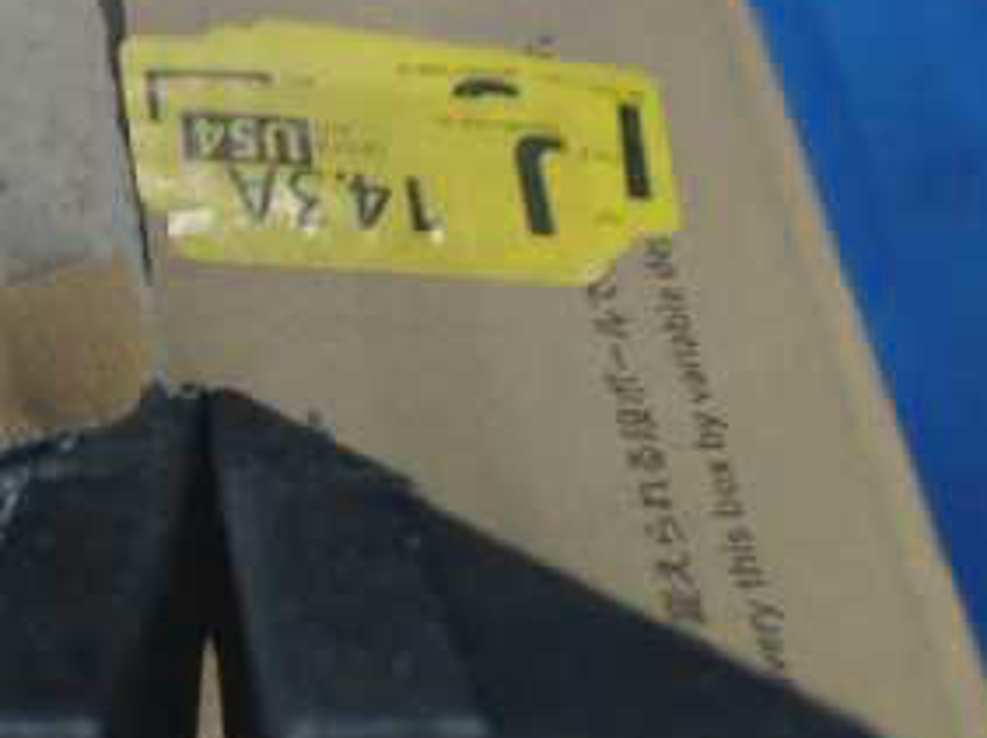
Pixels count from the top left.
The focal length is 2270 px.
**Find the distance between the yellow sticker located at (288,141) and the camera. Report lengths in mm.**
That's 243 mm.

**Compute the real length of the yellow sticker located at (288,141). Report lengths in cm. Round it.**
I'd guess 6 cm.

